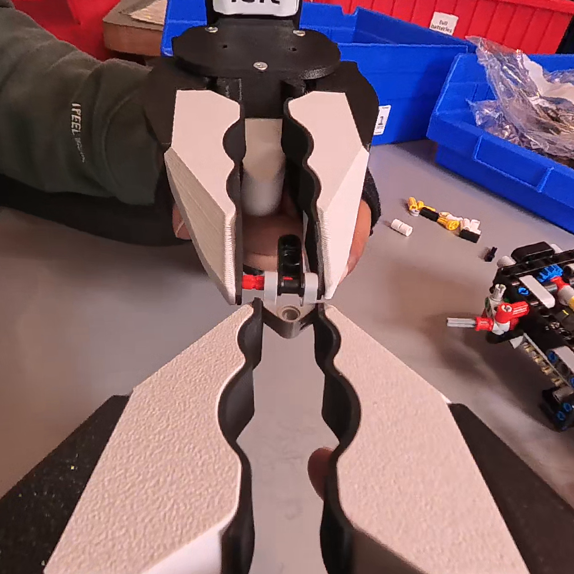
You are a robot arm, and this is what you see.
Taking the point at (453, 396) as the reference, the point at (452, 259) is farther away by 4.9 inches.
Taking the point at (456, 568) as the reference, the point at (186, 66) is farther away by 5.9 inches.
In camera coordinates, the point at (303, 166) has a depth of 6.6 inches.
